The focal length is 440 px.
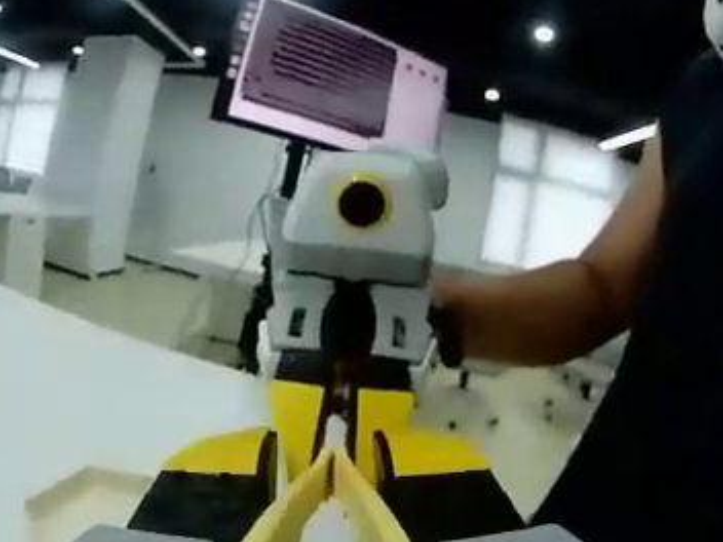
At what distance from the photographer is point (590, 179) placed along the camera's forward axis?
479.8 cm

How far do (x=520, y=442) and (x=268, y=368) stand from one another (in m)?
2.654

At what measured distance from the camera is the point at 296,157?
3.497ft

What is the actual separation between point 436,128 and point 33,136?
512.8cm

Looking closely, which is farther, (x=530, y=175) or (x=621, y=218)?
(x=530, y=175)

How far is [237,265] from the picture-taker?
2273 millimetres

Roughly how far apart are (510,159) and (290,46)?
449.2cm

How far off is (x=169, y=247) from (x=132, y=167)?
1023 mm

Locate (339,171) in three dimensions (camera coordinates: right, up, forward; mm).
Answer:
(-10, 48, 205)

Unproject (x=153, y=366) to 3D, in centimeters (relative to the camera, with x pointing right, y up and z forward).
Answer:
(-42.7, -20.4, 81.3)

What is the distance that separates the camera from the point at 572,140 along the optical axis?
4796mm

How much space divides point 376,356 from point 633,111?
16.577ft

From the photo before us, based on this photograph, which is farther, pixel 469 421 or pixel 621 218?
pixel 469 421

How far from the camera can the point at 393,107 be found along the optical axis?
1.066m

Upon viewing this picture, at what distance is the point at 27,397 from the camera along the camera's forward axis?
52.5cm

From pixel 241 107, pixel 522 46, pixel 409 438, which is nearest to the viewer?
pixel 409 438

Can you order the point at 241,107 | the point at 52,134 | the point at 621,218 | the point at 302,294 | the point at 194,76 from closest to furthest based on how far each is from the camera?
the point at 302,294 → the point at 621,218 → the point at 241,107 → the point at 52,134 → the point at 194,76

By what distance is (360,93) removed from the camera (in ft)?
3.305

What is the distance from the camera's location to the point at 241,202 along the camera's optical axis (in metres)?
4.596

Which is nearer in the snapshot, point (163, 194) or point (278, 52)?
point (278, 52)

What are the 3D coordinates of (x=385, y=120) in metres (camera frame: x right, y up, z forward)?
(0.064, 0.381, 1.057)

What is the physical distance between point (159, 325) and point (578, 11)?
13.143ft

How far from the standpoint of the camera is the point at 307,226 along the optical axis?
213 mm
